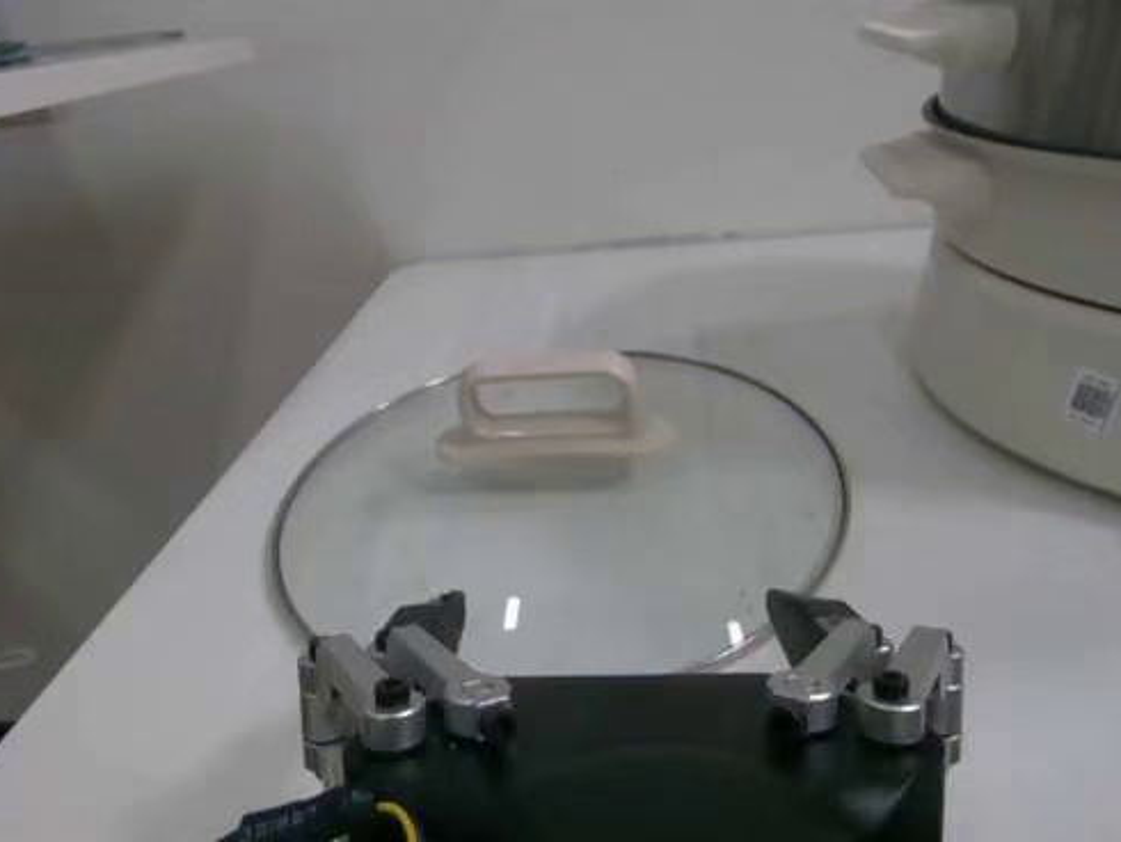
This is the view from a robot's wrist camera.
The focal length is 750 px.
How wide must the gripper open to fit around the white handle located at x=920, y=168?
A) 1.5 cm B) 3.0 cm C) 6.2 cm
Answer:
B) 3.0 cm
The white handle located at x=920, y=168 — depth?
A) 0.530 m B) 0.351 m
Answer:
B) 0.351 m
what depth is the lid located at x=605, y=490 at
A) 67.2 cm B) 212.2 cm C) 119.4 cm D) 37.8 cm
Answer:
D) 37.8 cm
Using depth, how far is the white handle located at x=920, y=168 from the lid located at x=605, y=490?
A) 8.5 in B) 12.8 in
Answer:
A) 8.5 in
